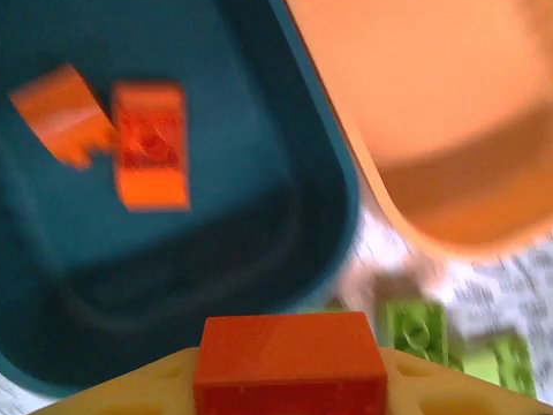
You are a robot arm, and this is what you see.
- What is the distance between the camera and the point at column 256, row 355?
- ~0.076 meters
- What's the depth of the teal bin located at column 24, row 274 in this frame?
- ~0.213 meters
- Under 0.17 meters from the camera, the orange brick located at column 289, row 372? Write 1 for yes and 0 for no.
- 1
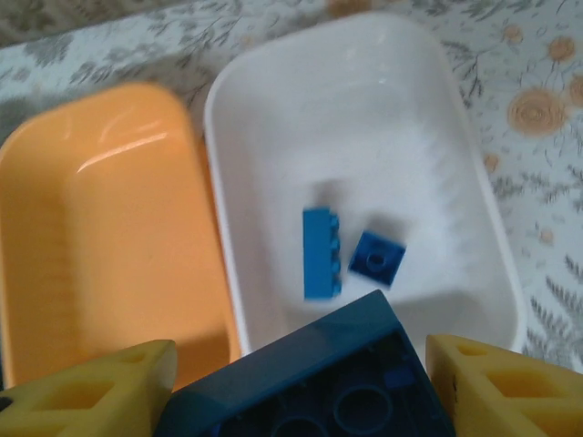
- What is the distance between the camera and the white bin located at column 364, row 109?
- ~0.289 meters
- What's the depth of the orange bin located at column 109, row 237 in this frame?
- ~0.312 meters
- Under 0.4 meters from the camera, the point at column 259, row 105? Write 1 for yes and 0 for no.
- 1
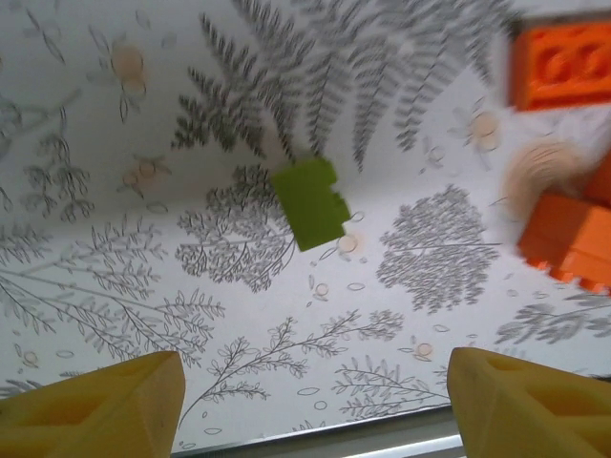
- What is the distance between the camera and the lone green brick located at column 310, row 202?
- ~0.140 meters
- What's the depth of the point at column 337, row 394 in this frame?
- ~0.197 meters
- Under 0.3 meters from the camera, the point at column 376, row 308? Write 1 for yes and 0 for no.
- 1
